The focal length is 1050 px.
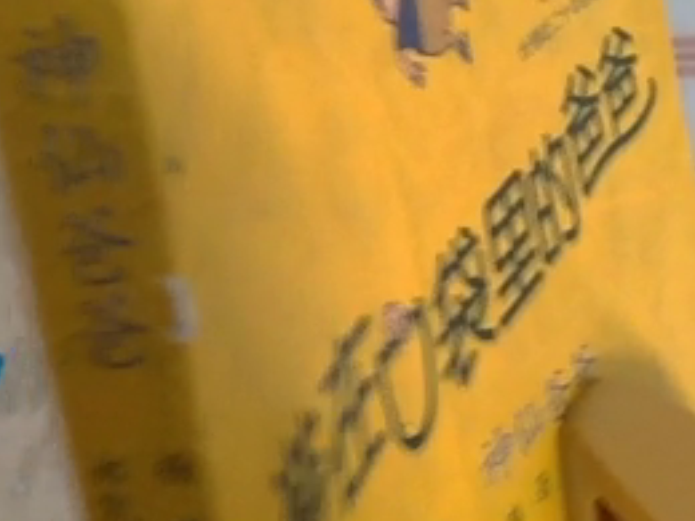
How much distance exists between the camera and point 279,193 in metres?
0.088

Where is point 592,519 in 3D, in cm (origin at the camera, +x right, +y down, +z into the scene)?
(3.2, 3.4, 14.4)

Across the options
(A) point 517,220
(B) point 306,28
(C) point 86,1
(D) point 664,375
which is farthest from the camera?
(D) point 664,375

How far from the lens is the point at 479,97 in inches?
5.01

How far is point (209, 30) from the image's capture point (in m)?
0.081

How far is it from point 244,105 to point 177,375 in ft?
0.076

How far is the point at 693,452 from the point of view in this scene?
150 mm

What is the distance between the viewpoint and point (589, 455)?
0.469 feet

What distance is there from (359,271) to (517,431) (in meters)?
0.042

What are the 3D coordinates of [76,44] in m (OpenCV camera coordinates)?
(-0.019, -0.015, 0.072)

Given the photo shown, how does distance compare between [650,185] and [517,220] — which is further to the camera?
[650,185]

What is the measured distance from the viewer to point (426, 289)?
0.367 feet

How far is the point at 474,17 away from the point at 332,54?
3.5 centimetres

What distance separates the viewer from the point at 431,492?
110 millimetres

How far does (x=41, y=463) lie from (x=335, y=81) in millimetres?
434

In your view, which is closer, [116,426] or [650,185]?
[116,426]

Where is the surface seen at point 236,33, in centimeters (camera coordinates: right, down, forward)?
(-0.9, -1.8, 8.4)

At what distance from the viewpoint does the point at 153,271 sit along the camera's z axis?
0.244 ft

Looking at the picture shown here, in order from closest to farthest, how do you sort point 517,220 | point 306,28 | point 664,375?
point 306,28
point 517,220
point 664,375

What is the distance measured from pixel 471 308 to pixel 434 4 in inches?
1.35

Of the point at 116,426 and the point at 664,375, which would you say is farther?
the point at 664,375

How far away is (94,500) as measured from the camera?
0.078m
